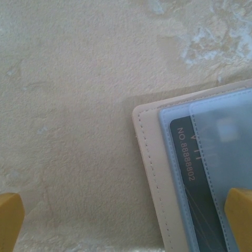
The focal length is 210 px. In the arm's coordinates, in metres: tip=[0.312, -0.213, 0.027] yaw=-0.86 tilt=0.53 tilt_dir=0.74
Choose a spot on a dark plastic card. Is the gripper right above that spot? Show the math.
Dark plastic card: pixel (201, 197)
Where the gripper would land: (122, 192)
Gap right in the image ≈ 0.039 m
Gap up in the image ≈ -0.001 m
Image right, in the arm's axes = (cos(yaw), sin(yaw)) = (cos(-0.86), sin(-0.86)) = (0.652, -0.758)
Image up, in the arm's axes = (-sin(yaw), cos(yaw)) = (0.758, 0.652)
Move = gap right × image right + gap up × image up = 0.039 × (0.652, -0.758) + (-0.001) × (0.758, 0.652) = (0.025, -0.030) m
Target = tip + move = (0.312, -0.213) + (0.025, -0.030) = (0.337, -0.243) m
Length of the move = √(0.025² + (-0.030)²) = 0.039 m
Lined up (within 0.02 m)? 0.039 ≥ 0.02, so no
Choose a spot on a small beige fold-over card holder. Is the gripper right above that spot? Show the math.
Small beige fold-over card holder: pixel (150, 173)
Where the gripper would land: (122, 192)
Gap right in the image ≈ 0.014 m
Gap up in the image ≈ 0.010 m
Image right, in the arm's axes = (cos(yaw), sin(yaw)) = (cos(-0.86), sin(-0.86)) = (0.652, -0.758)
Image up, in the arm's axes = (-sin(yaw), cos(yaw)) = (0.758, 0.652)
Move = gap right × image right + gap up × image up = 0.014 × (0.652, -0.758) + 0.010 × (0.758, 0.652) = (0.017, -0.004) m
Target = tip + move = (0.312, -0.213) + (0.017, -0.004) = (0.329, -0.217) m
Length of the move = √(0.017² + (-0.004)²) = 0.017 m
Lined up (within 0.02 m)? 0.017 < 0.02, so yes
